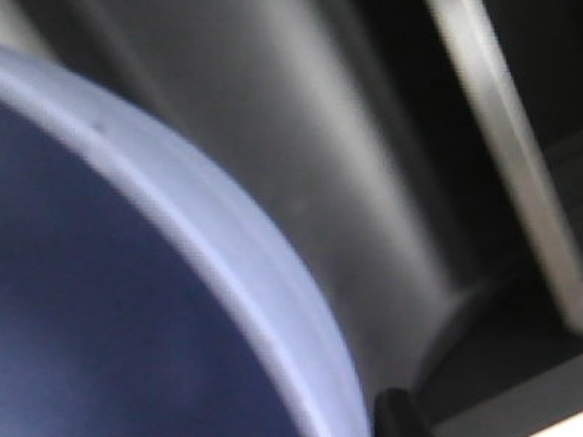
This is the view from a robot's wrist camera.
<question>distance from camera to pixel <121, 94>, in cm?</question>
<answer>29.0 centimetres</answer>
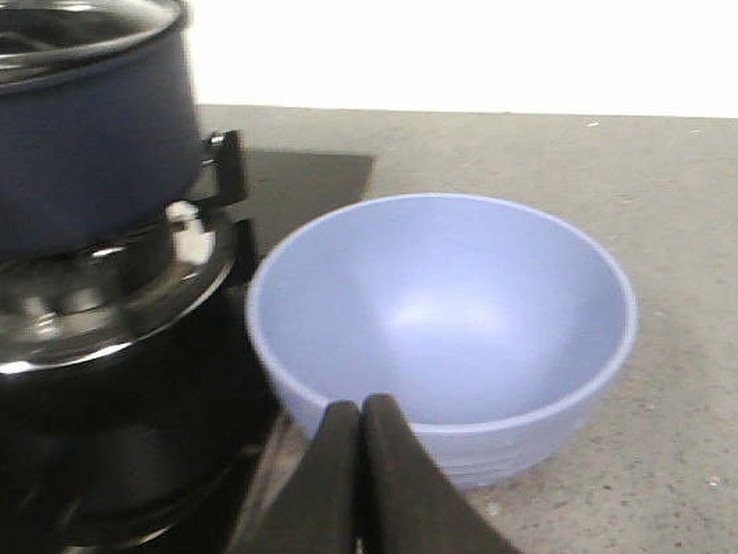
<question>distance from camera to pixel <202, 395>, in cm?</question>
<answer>30.8 centimetres</answer>
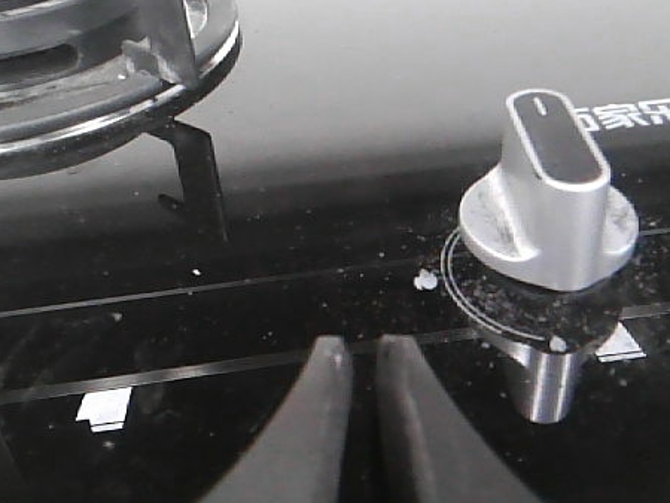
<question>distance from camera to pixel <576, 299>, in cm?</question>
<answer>18.0 centimetres</answer>
